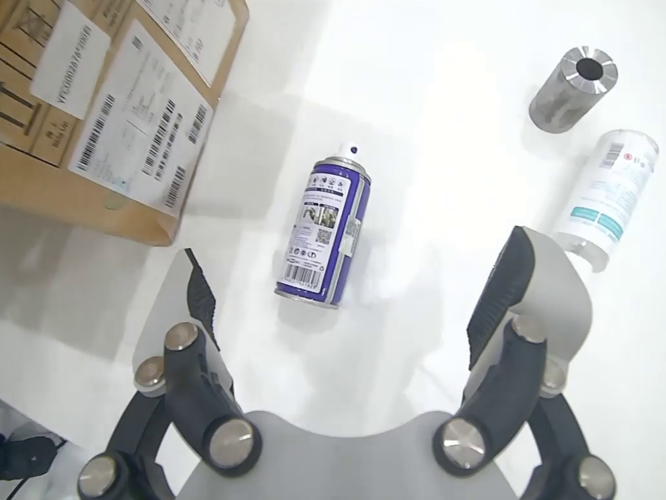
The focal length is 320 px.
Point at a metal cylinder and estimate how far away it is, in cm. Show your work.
Pixel: (572, 90)
Edges: (553, 71), (590, 109)
Apparent span = √((590 - 553)² + (109 - 71)²) = 53 px
Real span ≈ 3.6 cm
Distance = focal length × real span / apparent span = 320 × 3.6 / 53 = 21.7 cm
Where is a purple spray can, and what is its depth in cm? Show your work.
Pixel: (323, 232)
Edges: (298, 215), (359, 233)
Apparent span = √((359 - 298)² + (233 - 215)²) = 64 px
Real span ≈ 4.1 cm
Distance = focal length × real span / apparent span = 320 × 4.1 / 64 = 20.5 cm
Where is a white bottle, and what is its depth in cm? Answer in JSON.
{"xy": [607, 193], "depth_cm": 19.5}
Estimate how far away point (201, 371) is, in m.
0.073
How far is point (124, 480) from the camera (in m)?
0.063
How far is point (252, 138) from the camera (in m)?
0.271
